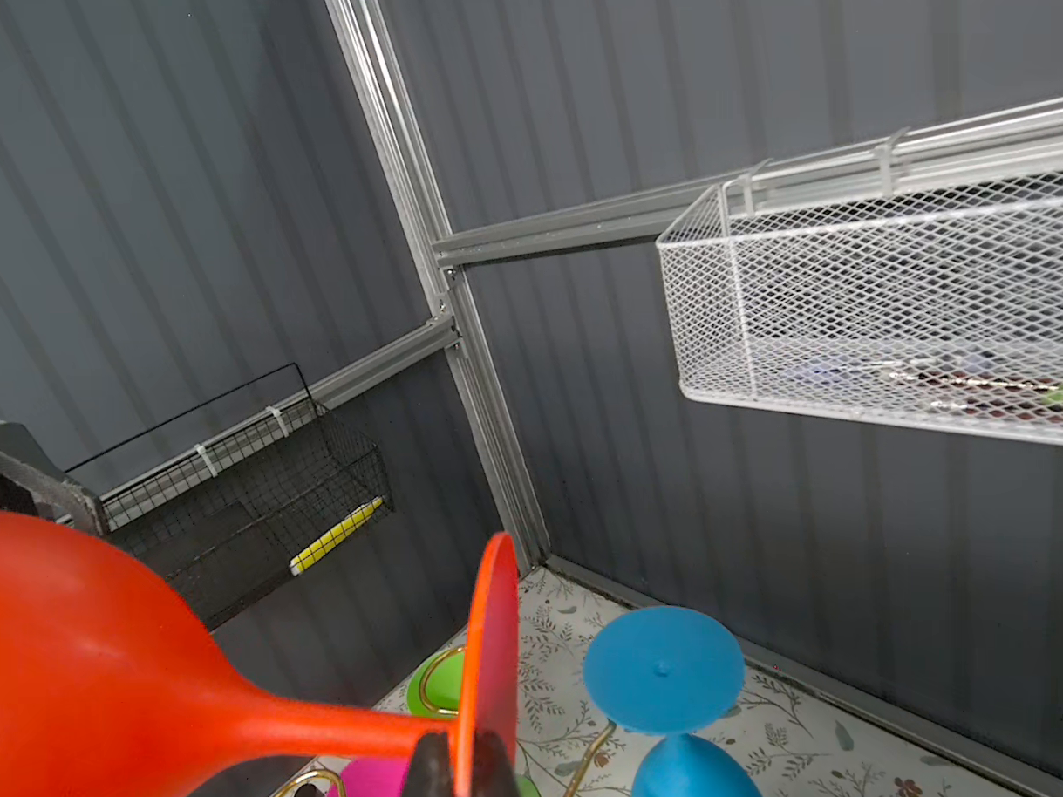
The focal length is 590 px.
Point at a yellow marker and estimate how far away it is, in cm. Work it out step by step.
Pixel: (356, 520)
Edges: (290, 570), (382, 498)
Size in the image = √((382 − 290)² + (570 − 498)²) = 117 px
Actual size ≈ 11.6 cm
Distance = focal length × actual size / size in the image = 590 × 11.6 / 117 = 58.5 cm
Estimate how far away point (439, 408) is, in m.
0.84
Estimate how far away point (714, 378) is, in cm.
39.6
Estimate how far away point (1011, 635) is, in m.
0.45
